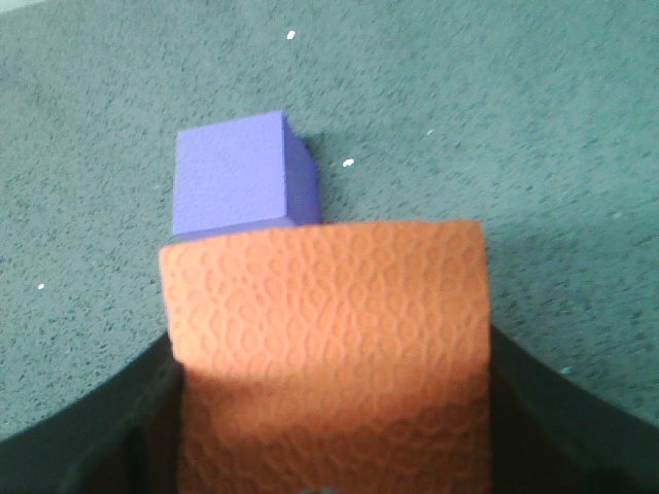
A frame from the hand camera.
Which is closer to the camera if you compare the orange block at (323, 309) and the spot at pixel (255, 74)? orange block at (323, 309)
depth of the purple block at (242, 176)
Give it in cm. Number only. 25.0
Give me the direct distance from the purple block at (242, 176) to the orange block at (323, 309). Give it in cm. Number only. 17.0
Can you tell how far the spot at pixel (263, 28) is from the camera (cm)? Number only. 36.4
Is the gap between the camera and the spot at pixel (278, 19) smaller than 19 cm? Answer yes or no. No.
